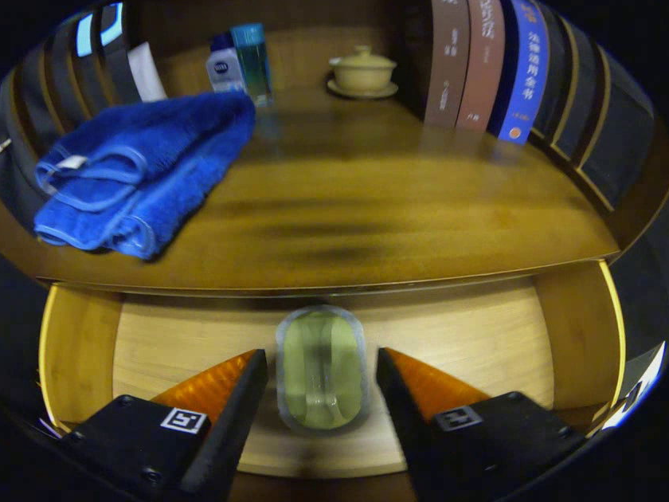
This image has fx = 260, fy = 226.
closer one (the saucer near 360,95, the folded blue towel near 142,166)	the folded blue towel
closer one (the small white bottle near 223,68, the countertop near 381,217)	the countertop
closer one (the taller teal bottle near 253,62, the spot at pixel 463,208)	the spot at pixel 463,208
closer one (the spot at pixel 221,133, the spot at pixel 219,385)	the spot at pixel 219,385
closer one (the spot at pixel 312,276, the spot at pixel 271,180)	the spot at pixel 312,276
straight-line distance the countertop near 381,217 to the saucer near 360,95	21.2 cm
